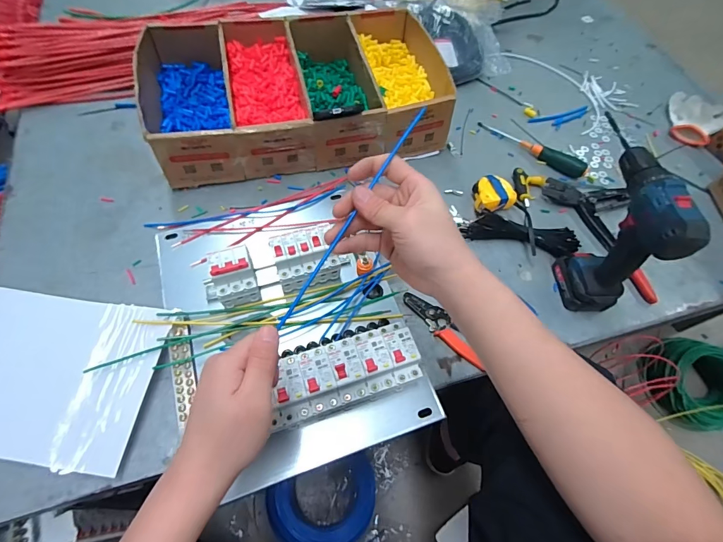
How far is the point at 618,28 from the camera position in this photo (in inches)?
42.41

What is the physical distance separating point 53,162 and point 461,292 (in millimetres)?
754

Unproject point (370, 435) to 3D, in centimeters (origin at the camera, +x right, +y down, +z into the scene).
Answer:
(1.2, 21.6, 49.7)

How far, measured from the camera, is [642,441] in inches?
11.38

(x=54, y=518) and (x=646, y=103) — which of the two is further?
(x=646, y=103)

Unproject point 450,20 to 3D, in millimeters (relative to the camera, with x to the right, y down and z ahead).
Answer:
(203, -573, 869)

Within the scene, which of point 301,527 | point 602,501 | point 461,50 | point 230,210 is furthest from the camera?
point 461,50

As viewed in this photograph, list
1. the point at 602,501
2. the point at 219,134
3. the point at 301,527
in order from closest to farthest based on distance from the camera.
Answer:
the point at 602,501
the point at 219,134
the point at 301,527

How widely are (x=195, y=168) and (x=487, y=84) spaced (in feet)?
2.260

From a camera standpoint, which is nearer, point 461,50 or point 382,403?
point 382,403

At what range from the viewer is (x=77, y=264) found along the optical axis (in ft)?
1.922

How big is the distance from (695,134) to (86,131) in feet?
4.149

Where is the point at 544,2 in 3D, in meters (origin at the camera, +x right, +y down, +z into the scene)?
(0.528, -0.774, 1.096)

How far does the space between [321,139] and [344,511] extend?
0.762m

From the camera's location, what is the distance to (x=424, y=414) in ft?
1.637

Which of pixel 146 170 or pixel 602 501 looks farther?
pixel 146 170

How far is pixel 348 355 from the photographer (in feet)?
1.504

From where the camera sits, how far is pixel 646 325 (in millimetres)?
584

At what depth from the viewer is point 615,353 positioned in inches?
41.53

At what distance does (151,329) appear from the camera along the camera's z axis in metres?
0.511

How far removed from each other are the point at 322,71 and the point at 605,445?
0.836m

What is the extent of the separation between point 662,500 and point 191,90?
3.000 ft

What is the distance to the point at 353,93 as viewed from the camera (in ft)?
2.476
